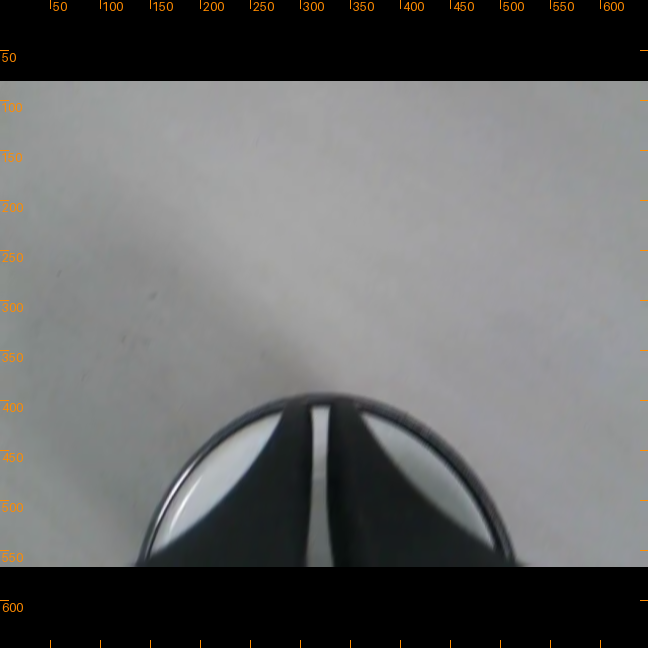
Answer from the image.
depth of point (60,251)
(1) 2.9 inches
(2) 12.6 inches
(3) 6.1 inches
2
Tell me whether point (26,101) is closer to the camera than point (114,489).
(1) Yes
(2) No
2
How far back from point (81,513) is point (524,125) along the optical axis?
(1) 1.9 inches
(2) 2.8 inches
1
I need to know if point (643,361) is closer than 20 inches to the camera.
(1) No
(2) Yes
2
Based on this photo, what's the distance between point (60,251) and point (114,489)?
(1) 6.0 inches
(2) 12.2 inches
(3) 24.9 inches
1
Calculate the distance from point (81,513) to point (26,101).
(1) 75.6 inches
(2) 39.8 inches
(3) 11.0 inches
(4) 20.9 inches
3
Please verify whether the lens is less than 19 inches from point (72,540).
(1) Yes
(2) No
1
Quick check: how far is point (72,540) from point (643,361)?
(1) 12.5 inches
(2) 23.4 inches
1
